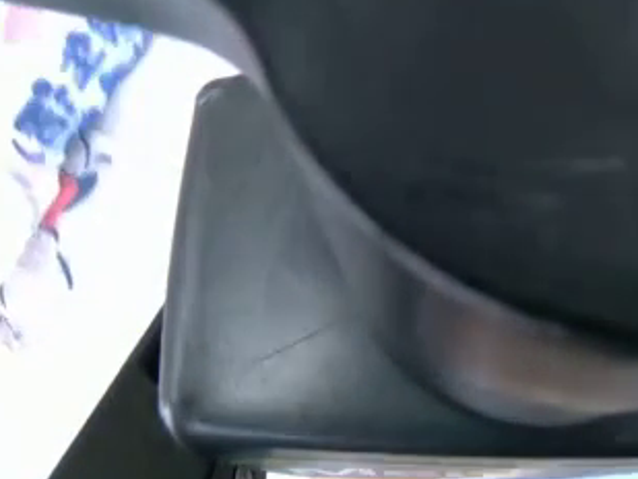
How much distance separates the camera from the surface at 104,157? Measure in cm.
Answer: Approximately 32.5 centimeters.
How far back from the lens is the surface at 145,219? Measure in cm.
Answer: 31.8 centimeters from the camera.
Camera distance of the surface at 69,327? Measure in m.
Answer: Roughly 0.329 meters.
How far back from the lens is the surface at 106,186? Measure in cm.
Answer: Estimated at 32.5 centimeters.
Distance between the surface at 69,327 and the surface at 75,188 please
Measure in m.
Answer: ~0.063 meters
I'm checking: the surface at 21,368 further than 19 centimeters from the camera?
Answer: Yes.
